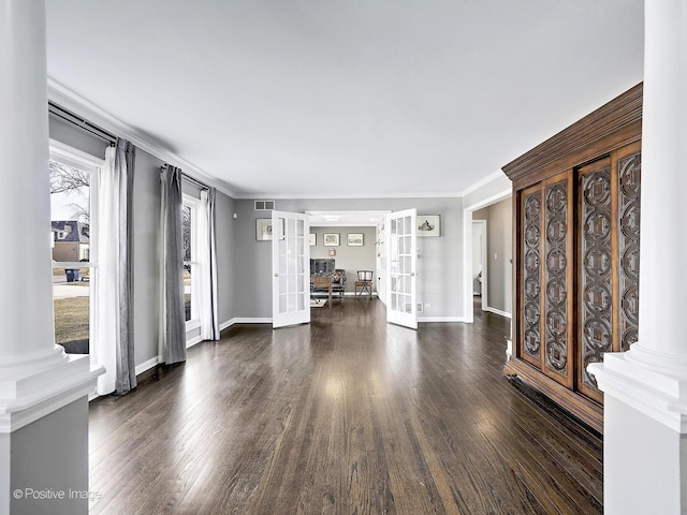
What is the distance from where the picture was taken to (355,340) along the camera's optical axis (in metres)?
4.81

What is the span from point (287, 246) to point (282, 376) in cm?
287

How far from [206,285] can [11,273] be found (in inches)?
152

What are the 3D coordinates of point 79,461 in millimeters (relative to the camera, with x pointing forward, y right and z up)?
(1257, -977, -758)

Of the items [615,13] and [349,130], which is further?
[349,130]

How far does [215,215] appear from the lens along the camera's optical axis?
16.8ft

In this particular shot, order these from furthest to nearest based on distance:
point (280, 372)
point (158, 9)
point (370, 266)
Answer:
point (370, 266) > point (280, 372) > point (158, 9)

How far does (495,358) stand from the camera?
392 cm

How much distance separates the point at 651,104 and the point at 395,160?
312 cm

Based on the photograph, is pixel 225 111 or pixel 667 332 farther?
pixel 225 111

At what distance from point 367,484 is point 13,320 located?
165 cm

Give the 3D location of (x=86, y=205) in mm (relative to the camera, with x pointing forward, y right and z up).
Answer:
(2895, -2195, 444)

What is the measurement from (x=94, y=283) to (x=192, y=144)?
1.65 metres

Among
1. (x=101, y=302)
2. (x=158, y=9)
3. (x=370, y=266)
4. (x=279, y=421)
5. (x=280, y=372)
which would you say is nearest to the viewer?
(x=158, y=9)

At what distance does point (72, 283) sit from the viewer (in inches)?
110

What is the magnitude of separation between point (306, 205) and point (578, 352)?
476 cm

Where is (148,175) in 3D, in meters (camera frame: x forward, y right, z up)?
(3.60, -2.07, 0.87)

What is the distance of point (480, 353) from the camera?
4141mm

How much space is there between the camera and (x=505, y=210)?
6.86 metres

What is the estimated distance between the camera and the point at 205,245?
4832 millimetres

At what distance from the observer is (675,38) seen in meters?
1.04

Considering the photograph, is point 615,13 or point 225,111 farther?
point 225,111

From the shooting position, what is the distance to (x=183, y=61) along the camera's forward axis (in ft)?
6.72
